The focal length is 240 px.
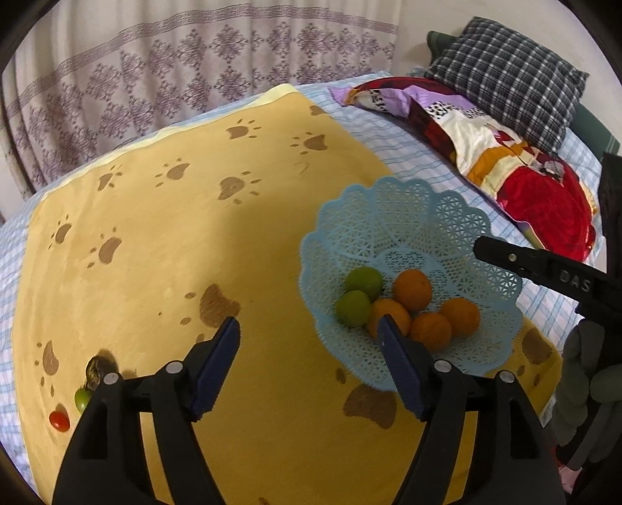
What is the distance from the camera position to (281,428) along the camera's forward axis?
0.15m

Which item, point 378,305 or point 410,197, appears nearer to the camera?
point 378,305

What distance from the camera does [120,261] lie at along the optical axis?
0.23 m

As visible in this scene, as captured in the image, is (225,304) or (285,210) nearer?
(225,304)

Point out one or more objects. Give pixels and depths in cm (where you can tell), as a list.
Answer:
- blue basket (459, 218): 22.7 cm
- tomato (59, 422)

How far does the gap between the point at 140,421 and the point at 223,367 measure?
165 mm

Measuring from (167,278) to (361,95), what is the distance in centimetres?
51.8

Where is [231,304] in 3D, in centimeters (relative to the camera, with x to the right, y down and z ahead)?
(-7.1, 4.4, 21.1)

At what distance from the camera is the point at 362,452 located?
5.34 inches

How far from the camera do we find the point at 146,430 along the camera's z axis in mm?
133

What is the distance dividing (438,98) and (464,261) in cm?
38.0

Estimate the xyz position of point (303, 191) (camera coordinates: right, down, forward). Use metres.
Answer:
(-0.007, -0.082, 0.294)

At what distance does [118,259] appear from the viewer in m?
0.23

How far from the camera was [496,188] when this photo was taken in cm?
28.5

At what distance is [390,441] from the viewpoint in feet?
0.45

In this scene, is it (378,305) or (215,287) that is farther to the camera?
(215,287)

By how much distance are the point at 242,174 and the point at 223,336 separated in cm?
27.1

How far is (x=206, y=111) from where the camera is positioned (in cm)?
66.0
